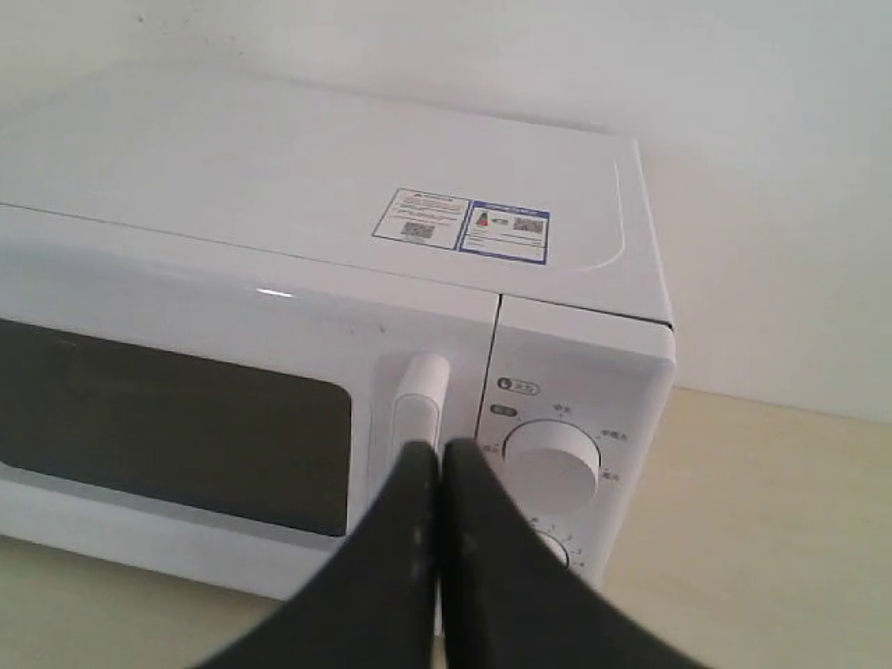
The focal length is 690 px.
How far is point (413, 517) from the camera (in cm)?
8.9
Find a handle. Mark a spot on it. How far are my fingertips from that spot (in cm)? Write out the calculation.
Where the fingertips would meet: pixel (440, 489), depth ≈ 12.0 cm
Handle: pixel (418, 403), depth ≈ 28.8 cm
Forward = object depth − fingertip depth = 28.8 − 12.0 = 16.8 cm
Right of the fingertips ≈ -1.0 cm
Down from the fingertips ≈ 0.9 cm
Total distance = √(forward² + right² + down²) = √(16.8² + (-1.0)² + 0.9²) = 16.9 cm
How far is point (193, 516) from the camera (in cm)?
41.5
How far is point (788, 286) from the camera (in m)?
0.608
